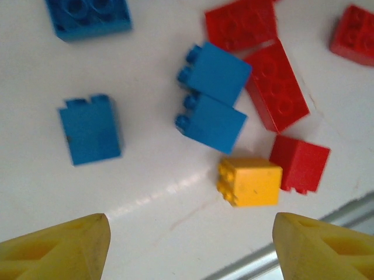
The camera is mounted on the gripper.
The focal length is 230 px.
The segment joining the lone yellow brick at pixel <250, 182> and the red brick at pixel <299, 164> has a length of 4.2 cm.
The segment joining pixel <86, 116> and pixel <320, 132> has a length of 20.1 cm.
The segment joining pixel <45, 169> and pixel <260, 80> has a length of 17.8 cm.
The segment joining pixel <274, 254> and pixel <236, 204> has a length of 10.0 cm.
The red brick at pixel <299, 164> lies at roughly 18.0 cm from the camera.
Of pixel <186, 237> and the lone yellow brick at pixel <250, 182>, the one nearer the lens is the lone yellow brick at pixel <250, 182>.
